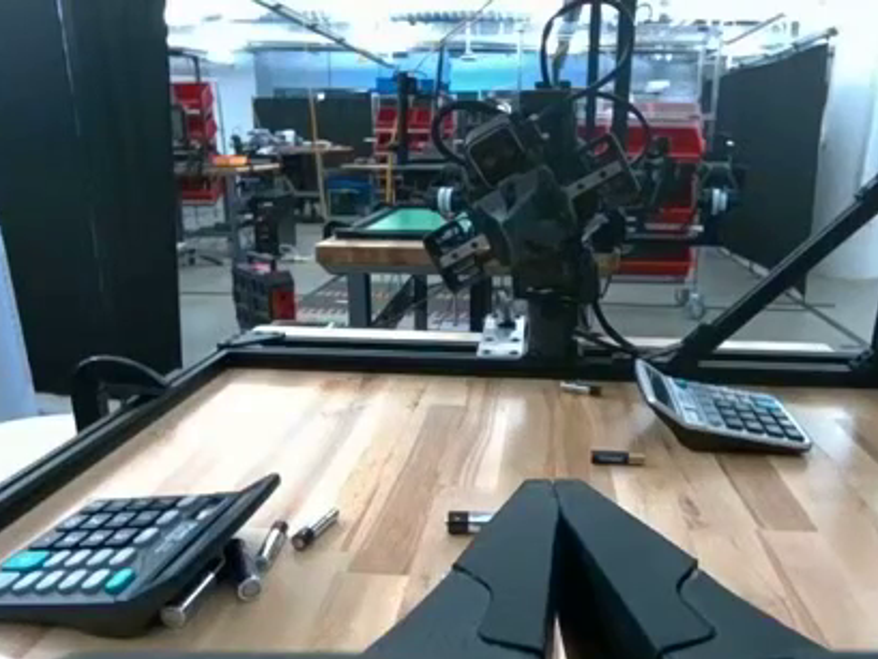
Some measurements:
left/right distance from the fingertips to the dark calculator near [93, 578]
About 0.224 metres to the left.
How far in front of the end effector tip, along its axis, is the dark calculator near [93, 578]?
0.212 metres more.
